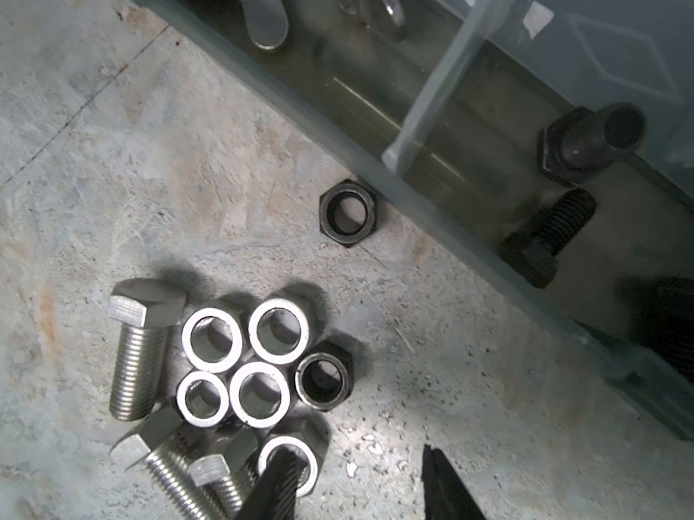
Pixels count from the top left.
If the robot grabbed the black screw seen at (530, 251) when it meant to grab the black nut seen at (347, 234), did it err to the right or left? right
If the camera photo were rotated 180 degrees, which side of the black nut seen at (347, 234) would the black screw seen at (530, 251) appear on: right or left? left
